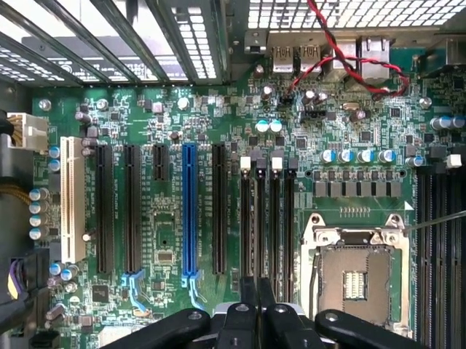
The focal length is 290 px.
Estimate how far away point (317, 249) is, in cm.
20.3
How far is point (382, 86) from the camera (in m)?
0.20
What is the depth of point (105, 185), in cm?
20.0
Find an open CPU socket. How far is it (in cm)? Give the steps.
Position in the image: (357, 273)
Endpoints: (300, 274), (408, 275)
Size in pixels = √((408 − 300)² + (275 − 274)²) = 108 px
Real size ≈ 7.8 cm
Distance from the camera = focal length × real size / size in pixels = 290 × 7.8 / 108 = 20.9 cm
